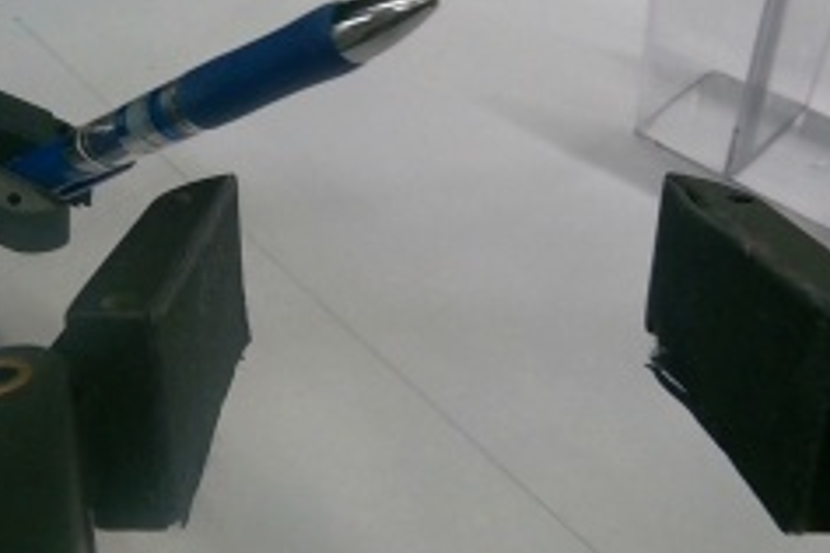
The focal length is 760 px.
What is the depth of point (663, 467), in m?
0.21
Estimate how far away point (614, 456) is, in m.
0.21
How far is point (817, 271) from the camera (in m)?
0.08
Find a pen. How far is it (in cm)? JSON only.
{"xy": [316, 47], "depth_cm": 12.0}
